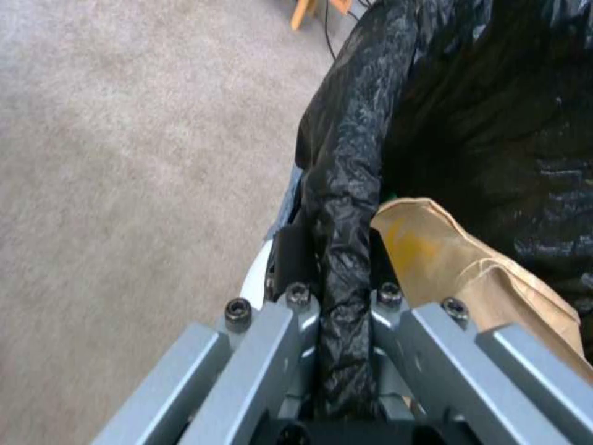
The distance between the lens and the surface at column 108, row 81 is 0.617 metres.
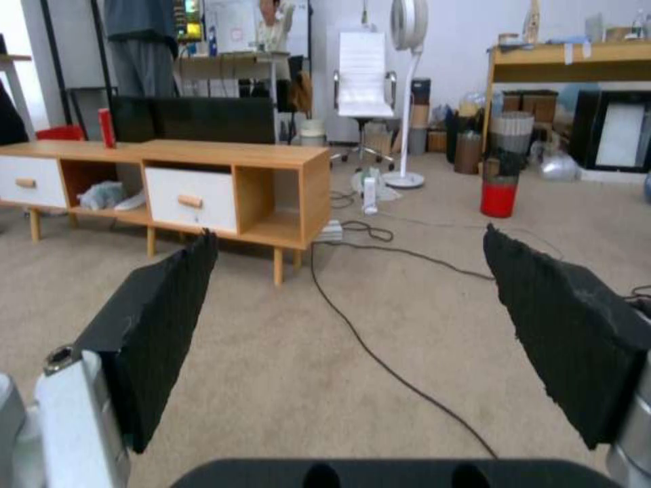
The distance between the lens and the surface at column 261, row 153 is 1.314 metres.
